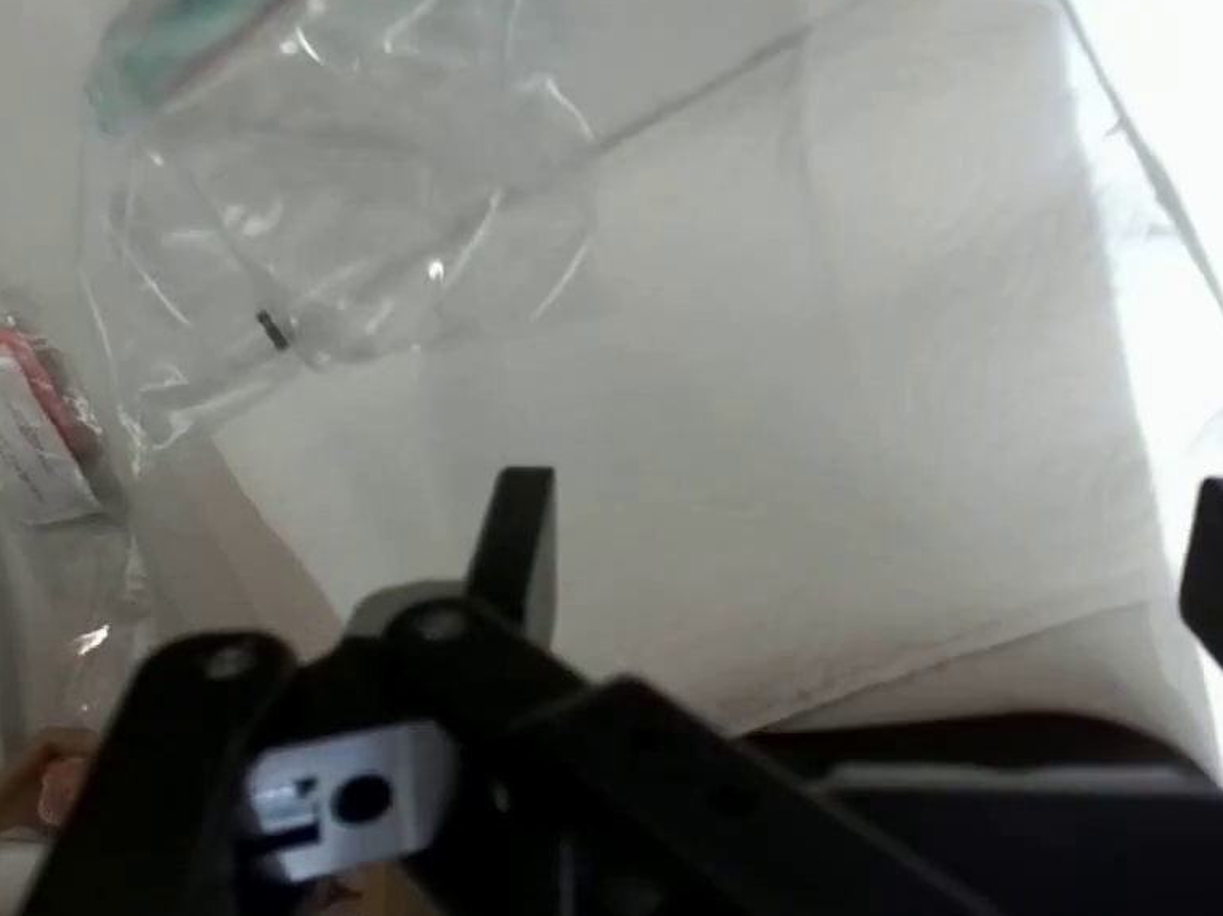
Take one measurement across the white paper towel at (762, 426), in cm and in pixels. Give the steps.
Actual size ~ 18.1 cm
Endpoints: (602, 157), (909, 671)
Apparent size = sqrt((909 - 602)**2 + (671 - 157)**2) = 599 px
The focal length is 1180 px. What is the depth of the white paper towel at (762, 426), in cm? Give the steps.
Distance = focal length * actual size / apparent size = 1180 * 18.1 / 599 = 35.7 cm
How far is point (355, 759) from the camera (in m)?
0.112
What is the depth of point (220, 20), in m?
0.314
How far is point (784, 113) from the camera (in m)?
0.302
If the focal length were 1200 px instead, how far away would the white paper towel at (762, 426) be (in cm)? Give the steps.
Distance = focal length * actual size / apparent size = 1200 * 18.1 / 599 = 36.3 cm
